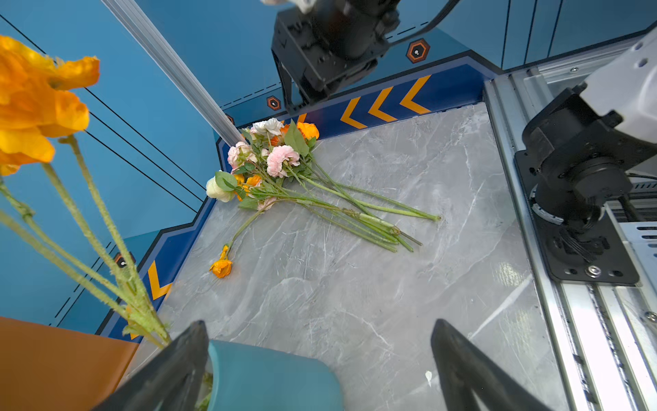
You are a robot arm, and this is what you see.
Q1. Before grasping the vase located at (271, 377), does the gripper need to go left? Answer yes or no.
A1. yes

Q2. how far forward must the claw go to be level with the vase located at (271, 377)
Answer in cm.
A2. 5 centimeters

Q3. To get the vase located at (271, 377) straight ahead of the gripper, up or down in its camera view?
A3. down

